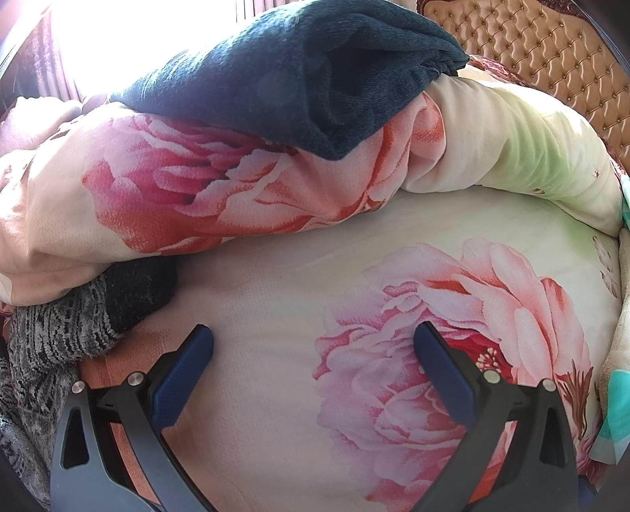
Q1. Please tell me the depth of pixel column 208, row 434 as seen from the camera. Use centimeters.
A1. 8.4cm

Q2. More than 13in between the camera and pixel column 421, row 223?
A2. no

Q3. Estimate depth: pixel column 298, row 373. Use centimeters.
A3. 10.3cm

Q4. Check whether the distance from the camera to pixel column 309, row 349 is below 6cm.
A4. no

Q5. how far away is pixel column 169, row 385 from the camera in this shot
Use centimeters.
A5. 6.6cm

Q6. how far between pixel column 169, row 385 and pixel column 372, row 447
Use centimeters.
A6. 8.7cm

